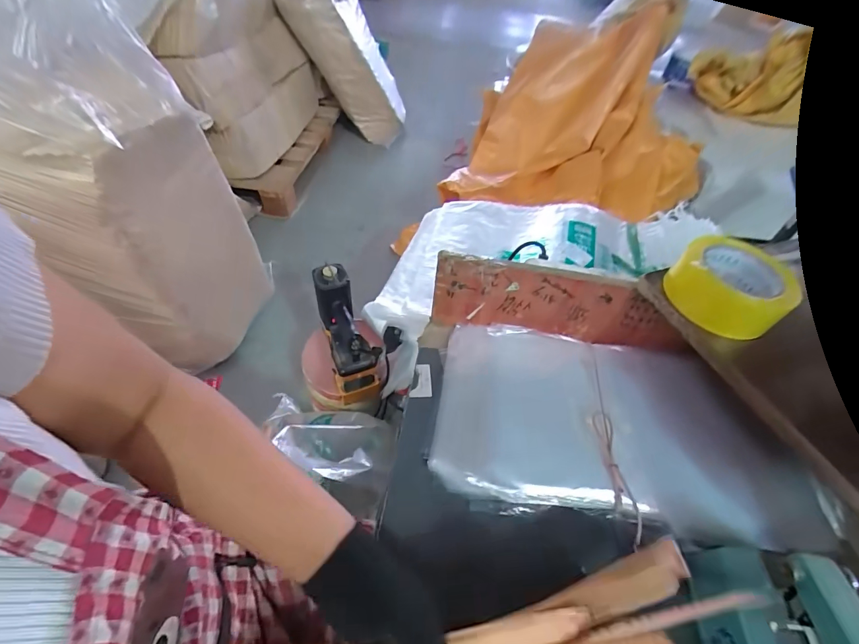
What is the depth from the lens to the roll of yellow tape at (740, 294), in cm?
45.0
